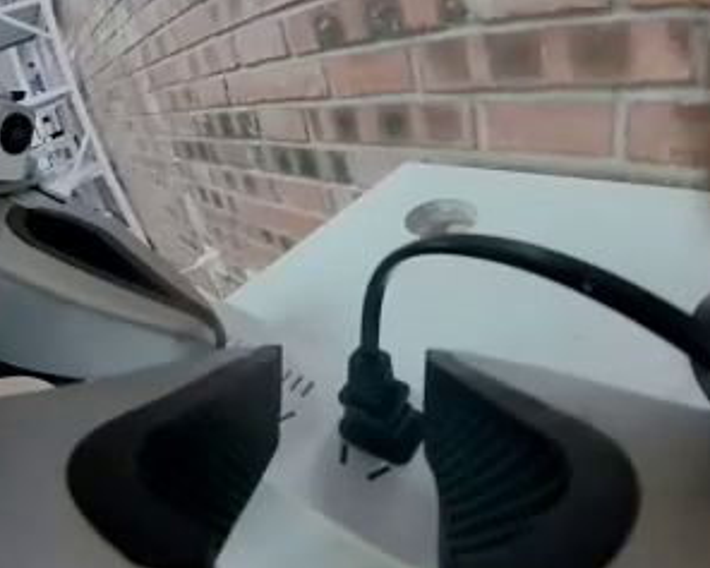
Q: Is the separation between the surface at (682, 10) and the camera under 2 inches? True or false?
A: False
Q: how far away is the surface at (447, 303) from the camera in this shot
Measure in inches.
A: 8.4
Q: In this picture, how far from the camera is the surface at (224, 10), in inches?
A: 15.9
